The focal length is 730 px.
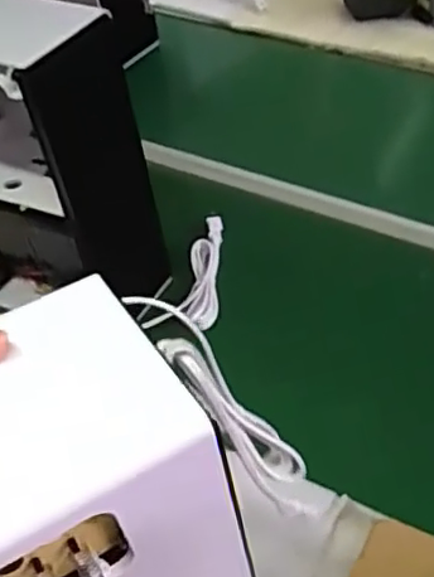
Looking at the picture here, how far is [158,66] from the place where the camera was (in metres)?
1.523

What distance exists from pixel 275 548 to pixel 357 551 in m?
0.076

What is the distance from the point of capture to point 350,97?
143.0 cm

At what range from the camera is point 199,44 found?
150.9cm

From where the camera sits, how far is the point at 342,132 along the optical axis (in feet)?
4.831

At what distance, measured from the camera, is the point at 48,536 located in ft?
1.091

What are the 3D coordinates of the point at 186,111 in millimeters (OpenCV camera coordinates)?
(-52, -354, 1553)

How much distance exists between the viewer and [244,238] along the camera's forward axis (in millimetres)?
1024

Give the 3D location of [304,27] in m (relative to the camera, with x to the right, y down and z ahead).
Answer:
(0.179, -0.504, 1.467)

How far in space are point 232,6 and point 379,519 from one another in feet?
3.871

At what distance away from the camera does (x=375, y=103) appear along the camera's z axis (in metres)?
1.415

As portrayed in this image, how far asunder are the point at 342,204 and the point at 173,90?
60.9cm

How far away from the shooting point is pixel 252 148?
1.543 m

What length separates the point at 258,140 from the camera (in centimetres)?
154.0

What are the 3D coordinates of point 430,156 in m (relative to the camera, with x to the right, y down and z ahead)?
(0.418, -0.255, 1.398)
